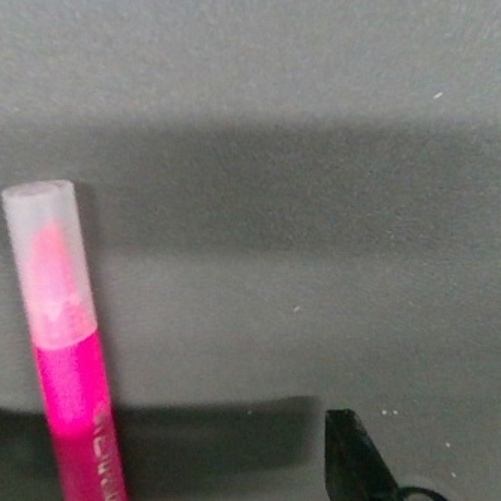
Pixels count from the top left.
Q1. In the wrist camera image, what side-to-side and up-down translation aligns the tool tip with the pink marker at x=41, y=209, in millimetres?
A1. 23 millimeters left, then 70 millimeters up.

